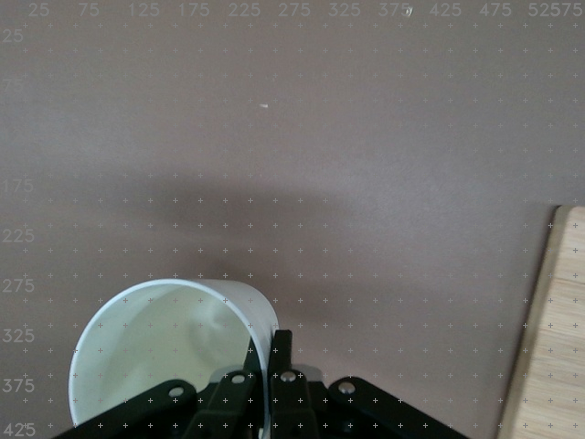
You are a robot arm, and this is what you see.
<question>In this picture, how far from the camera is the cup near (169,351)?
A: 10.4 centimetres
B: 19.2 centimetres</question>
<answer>B</answer>
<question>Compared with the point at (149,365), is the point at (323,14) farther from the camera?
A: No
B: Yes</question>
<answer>B</answer>
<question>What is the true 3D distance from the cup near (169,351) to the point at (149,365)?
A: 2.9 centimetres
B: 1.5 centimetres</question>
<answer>B</answer>
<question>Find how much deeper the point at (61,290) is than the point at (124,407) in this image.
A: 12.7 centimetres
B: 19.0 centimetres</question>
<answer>B</answer>
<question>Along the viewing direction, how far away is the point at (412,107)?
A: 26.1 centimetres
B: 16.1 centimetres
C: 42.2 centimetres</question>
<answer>A</answer>
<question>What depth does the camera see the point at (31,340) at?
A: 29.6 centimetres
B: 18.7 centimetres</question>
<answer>A</answer>
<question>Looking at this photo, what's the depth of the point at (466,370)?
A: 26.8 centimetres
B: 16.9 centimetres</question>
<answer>A</answer>
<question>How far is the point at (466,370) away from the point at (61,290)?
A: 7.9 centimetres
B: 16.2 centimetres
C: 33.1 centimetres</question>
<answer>C</answer>
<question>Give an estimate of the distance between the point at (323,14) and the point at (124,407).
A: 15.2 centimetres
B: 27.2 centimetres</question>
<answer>B</answer>
